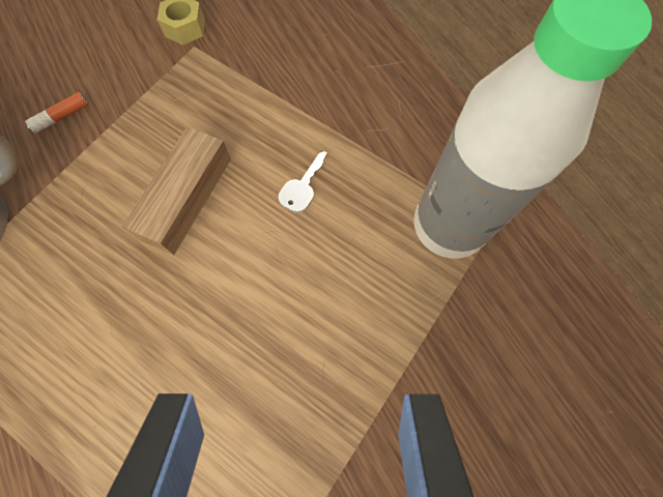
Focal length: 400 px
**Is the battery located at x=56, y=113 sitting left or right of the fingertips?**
left

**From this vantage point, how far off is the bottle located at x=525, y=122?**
about 6.0 inches

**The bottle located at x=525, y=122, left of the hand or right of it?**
right

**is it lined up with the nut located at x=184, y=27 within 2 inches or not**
no

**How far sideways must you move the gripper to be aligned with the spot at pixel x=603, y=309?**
right 7.4 inches

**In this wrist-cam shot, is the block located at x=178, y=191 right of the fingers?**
no

